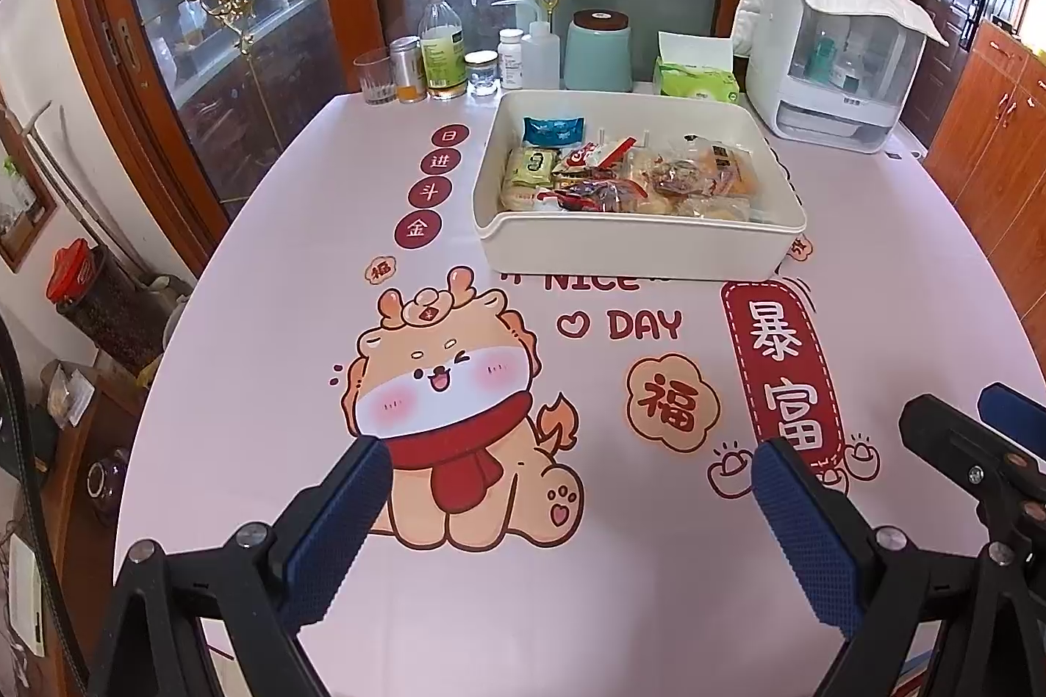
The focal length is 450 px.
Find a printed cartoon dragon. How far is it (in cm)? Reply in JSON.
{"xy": [451, 399], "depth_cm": 36.4}
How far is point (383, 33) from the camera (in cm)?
64.9
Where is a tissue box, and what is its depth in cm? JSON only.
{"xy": [695, 72], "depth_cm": 61.5}
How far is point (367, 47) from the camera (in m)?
0.650
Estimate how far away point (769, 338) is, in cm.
40.3
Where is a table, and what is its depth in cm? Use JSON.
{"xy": [495, 641], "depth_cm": 25.2}
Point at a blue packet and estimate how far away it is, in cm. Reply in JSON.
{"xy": [553, 132], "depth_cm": 53.0}
